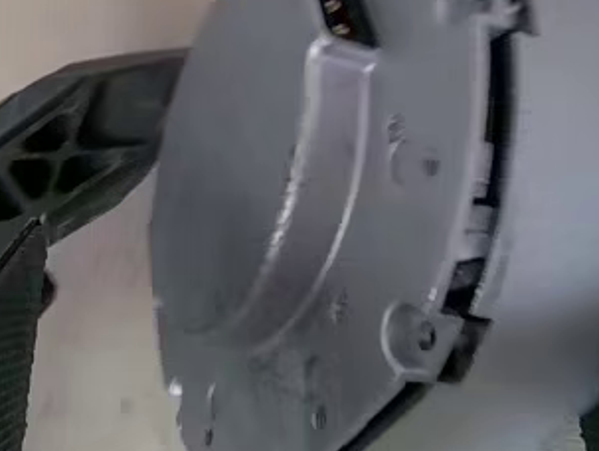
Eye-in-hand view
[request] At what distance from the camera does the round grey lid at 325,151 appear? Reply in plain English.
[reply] From where the picture was taken, the round grey lid at 325,151 is about 8.5 centimeters away.
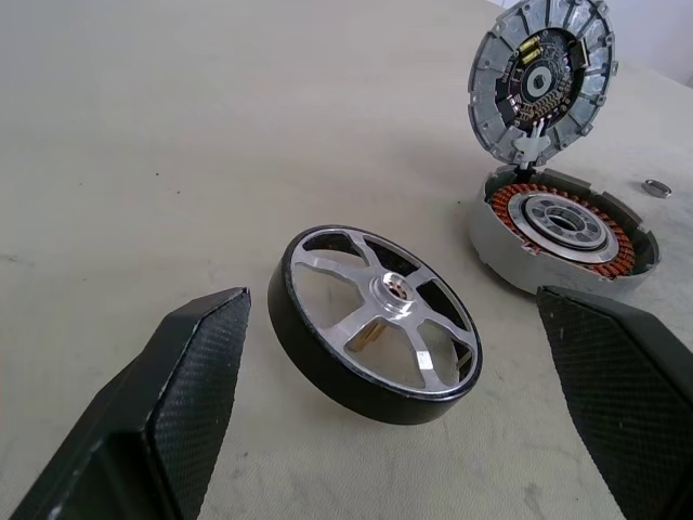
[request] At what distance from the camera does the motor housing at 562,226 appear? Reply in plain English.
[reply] From where the picture was taken, the motor housing at 562,226 is about 23.0 centimeters away.
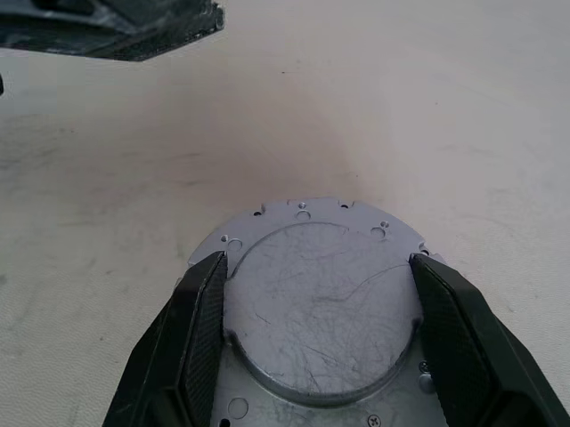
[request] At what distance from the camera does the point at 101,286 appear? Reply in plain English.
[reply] From where the picture was taken, the point at 101,286 is about 14.0 centimeters away.
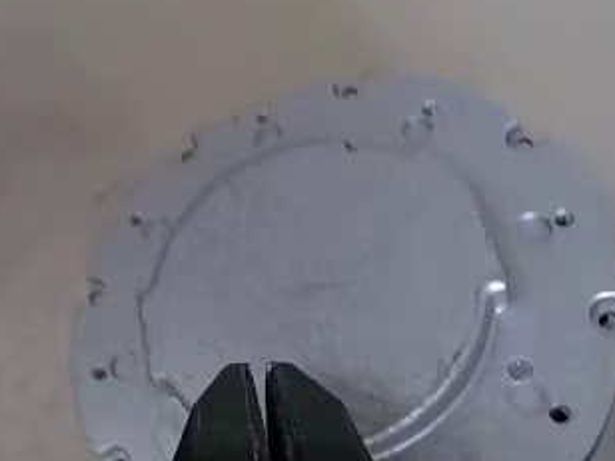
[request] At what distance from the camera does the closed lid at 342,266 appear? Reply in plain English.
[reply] From where the picture was taken, the closed lid at 342,266 is about 12.0 centimeters away.
